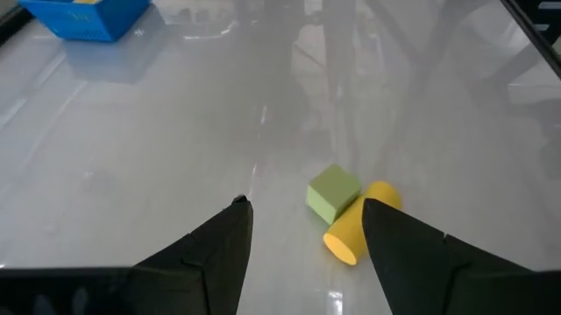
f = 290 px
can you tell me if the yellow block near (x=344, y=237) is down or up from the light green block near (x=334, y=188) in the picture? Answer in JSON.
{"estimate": "down"}
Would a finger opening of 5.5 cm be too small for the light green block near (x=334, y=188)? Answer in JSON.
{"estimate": false}
